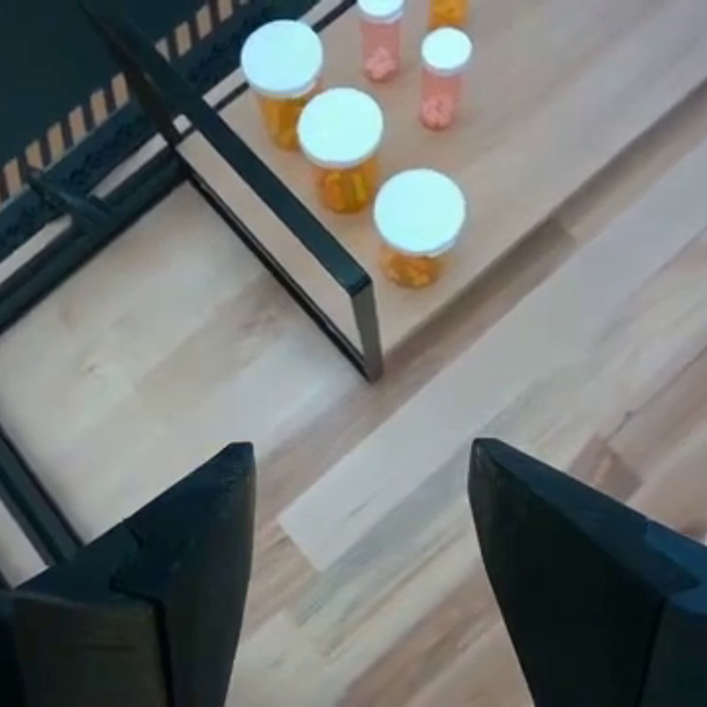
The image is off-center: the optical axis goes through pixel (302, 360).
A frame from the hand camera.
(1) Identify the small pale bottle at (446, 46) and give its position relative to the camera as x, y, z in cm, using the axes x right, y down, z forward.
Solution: (7.8, -17.0, 34.2)
